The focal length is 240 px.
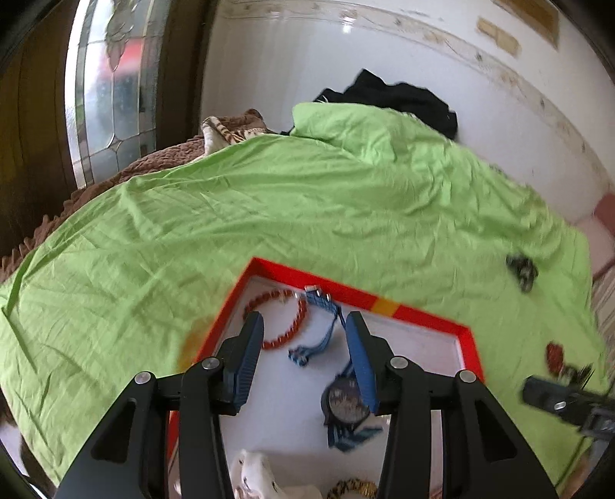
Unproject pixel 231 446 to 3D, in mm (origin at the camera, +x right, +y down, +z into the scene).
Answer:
(-50, 127, 113)

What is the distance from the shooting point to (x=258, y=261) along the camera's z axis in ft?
0.700

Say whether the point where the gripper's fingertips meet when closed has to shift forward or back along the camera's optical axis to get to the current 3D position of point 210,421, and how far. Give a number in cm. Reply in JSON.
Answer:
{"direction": "back", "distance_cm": 8.2}

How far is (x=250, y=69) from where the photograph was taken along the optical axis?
0.703 meters

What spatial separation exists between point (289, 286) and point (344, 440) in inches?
5.81

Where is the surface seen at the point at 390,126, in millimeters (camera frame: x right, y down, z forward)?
(199, -305, 468)

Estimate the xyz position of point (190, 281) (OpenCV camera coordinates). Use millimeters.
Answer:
(-107, 23, 202)

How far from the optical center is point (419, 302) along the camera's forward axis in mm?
273

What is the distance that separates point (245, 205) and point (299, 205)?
0.082 metres

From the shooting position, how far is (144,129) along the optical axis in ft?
1.984

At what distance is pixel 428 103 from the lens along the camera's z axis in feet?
1.700

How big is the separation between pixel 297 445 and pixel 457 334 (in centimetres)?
22.0

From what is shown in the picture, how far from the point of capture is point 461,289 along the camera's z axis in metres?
0.314

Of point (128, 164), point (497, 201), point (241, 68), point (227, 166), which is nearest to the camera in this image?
point (227, 166)

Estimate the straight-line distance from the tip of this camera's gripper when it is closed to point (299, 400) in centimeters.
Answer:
7.5

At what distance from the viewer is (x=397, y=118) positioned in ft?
1.550

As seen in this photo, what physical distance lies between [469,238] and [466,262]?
10.4 centimetres

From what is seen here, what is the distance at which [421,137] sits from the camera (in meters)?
0.482

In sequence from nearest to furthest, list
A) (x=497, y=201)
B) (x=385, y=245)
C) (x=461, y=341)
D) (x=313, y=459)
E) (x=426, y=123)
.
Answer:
(x=313, y=459), (x=461, y=341), (x=385, y=245), (x=497, y=201), (x=426, y=123)

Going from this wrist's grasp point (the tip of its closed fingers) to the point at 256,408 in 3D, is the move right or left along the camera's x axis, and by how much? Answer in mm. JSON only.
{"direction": "left", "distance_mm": 34}

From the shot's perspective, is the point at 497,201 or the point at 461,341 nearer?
the point at 461,341

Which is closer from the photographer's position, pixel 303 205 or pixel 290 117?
pixel 303 205

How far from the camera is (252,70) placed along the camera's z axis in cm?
70.5

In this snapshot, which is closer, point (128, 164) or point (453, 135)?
point (453, 135)

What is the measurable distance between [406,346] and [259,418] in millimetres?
159

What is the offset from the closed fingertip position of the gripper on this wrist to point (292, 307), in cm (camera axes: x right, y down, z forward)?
(-1.2, 1.2, 8.3)

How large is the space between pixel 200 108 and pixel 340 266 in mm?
948
